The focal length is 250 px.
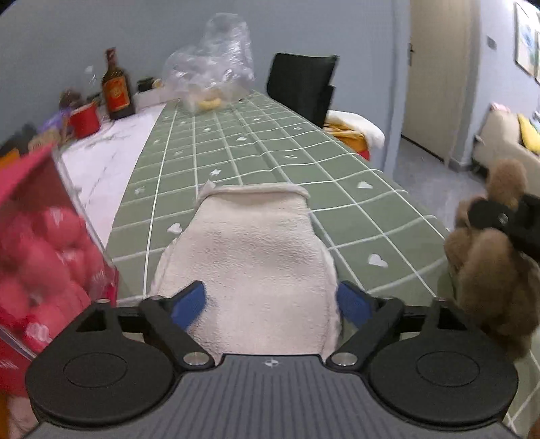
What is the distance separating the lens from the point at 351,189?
257 millimetres

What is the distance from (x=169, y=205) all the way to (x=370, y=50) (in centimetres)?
122.2

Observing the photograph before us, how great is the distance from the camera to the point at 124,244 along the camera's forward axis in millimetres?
209

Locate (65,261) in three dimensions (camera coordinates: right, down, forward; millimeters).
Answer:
(-119, 21, 109)

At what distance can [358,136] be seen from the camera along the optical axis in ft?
2.668

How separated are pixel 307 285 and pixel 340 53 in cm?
114.9

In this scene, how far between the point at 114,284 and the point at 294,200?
0.514 ft

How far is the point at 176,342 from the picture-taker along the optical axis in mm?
68

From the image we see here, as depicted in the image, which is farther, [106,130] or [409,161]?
[409,161]

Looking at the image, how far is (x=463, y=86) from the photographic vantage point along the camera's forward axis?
1424 mm

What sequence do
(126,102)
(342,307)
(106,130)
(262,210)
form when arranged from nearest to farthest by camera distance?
(342,307)
(262,210)
(106,130)
(126,102)

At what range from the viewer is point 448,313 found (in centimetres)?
7.6

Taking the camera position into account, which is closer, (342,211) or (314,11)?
(342,211)

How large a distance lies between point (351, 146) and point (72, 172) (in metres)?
0.839

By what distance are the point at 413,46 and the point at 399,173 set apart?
146.8 cm

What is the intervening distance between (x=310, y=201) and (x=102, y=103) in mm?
852

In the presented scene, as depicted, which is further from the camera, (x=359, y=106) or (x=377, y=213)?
(x=359, y=106)

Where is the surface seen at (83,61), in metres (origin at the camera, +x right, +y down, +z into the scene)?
(-0.712, -0.624, 0.599)

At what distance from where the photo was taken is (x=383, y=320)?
0.259 feet

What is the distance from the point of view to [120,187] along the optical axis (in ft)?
0.966

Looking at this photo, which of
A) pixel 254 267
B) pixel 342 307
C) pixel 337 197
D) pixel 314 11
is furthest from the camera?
pixel 314 11

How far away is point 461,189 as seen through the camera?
158.4 cm

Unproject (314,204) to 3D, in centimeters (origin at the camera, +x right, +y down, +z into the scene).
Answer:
(4.2, -2.0, 23.9)
